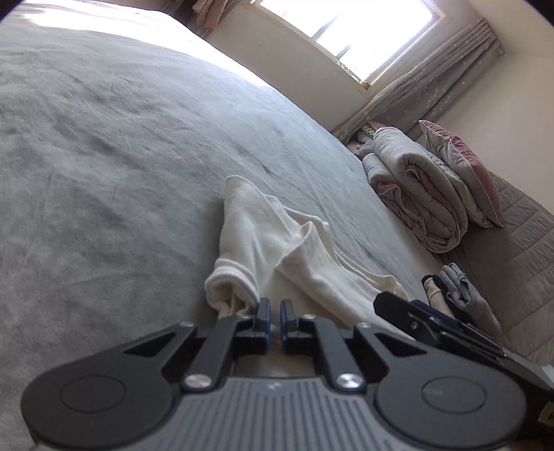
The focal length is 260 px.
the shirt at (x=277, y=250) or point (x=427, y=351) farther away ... the shirt at (x=277, y=250)
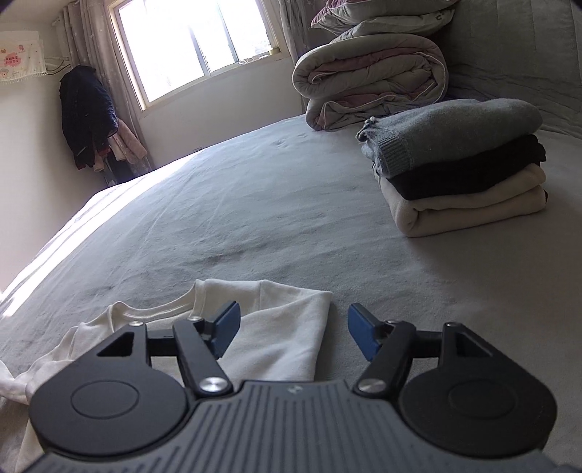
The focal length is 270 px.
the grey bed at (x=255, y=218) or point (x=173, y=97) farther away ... point (x=173, y=97)
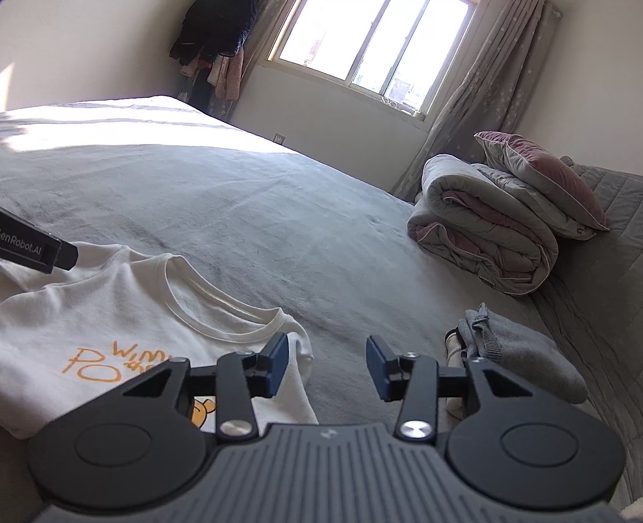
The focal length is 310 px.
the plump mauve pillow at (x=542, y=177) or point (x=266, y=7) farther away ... point (x=266, y=7)
